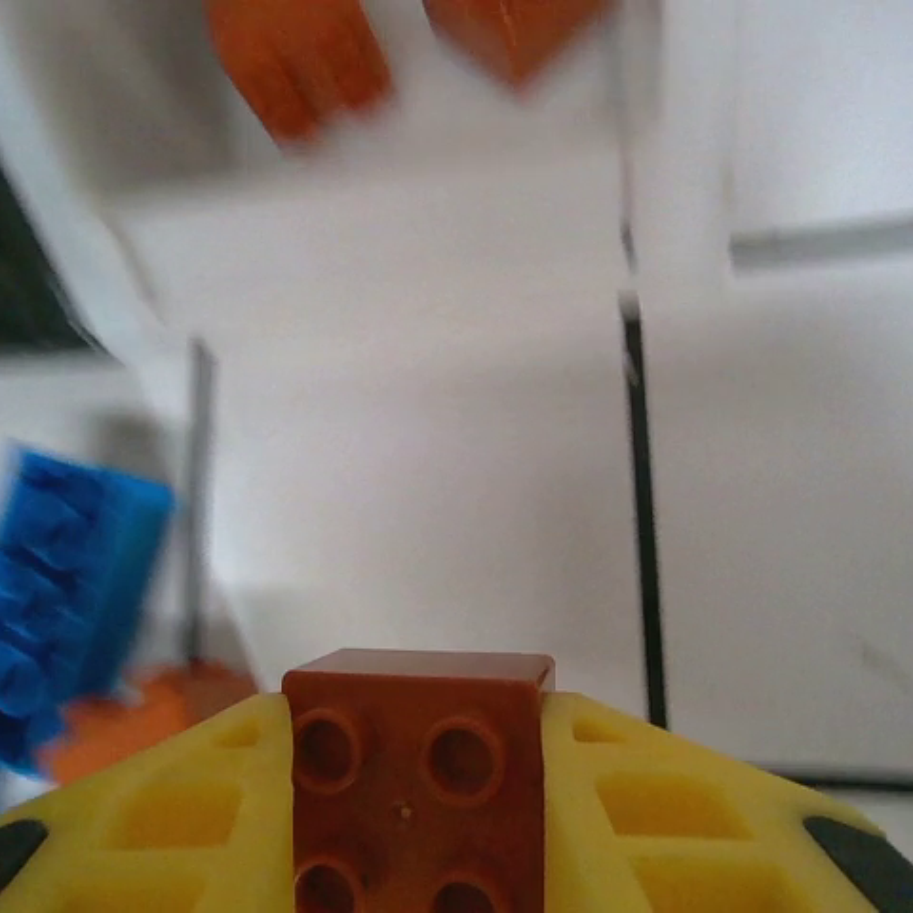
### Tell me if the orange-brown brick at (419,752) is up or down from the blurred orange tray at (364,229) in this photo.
Down

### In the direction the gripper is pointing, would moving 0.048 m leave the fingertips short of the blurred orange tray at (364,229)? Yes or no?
Yes

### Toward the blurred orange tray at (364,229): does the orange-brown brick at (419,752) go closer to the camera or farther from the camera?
Farther

